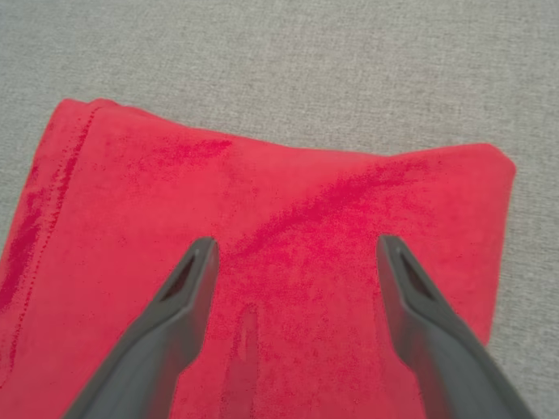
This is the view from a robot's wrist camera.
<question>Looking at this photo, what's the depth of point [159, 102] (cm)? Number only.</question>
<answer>24</answer>
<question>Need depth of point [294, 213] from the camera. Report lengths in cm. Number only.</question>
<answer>16</answer>
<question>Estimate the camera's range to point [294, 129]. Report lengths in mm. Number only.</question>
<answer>211</answer>
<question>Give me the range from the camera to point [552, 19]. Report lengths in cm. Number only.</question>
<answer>22</answer>
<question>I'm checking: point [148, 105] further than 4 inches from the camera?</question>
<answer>Yes.</answer>
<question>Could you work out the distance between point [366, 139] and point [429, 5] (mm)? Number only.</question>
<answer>102</answer>
